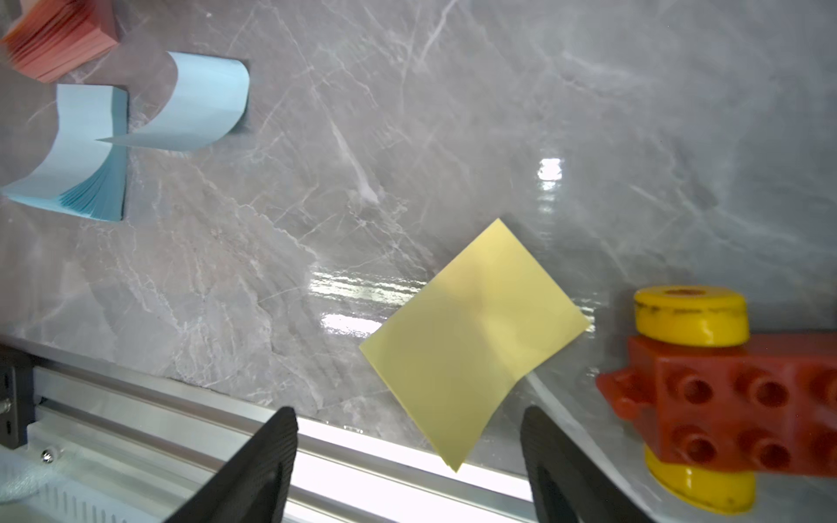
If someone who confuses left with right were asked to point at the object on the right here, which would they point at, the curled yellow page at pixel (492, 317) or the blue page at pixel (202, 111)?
the blue page
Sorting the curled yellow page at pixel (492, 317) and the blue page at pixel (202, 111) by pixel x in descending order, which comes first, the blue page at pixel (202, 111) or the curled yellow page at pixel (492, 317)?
the curled yellow page
